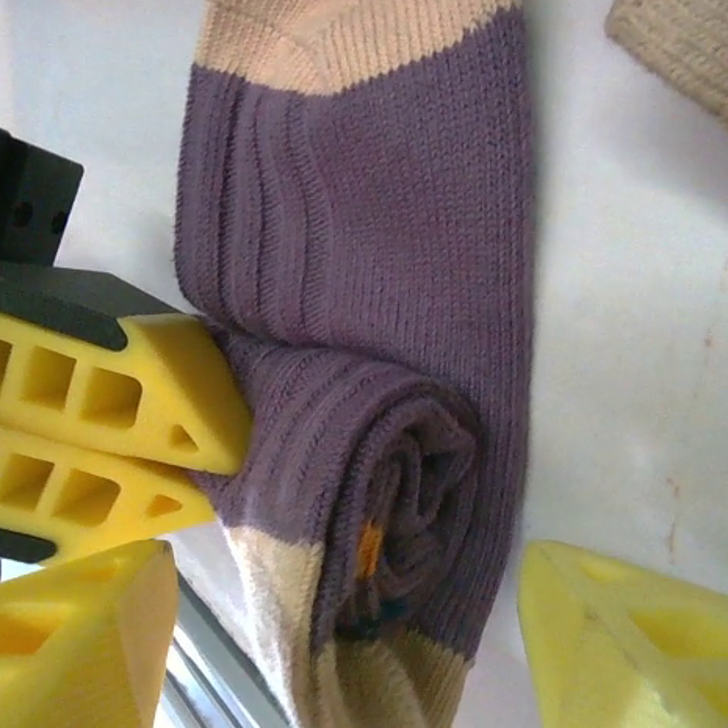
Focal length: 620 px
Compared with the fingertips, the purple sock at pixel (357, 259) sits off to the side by 2 millimetres right.
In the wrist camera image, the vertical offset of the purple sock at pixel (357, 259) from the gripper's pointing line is 32 millimetres up.
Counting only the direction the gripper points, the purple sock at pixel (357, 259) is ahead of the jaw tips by 53 millimetres.
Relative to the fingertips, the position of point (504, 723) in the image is lower.
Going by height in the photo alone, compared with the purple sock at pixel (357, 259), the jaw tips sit lower.
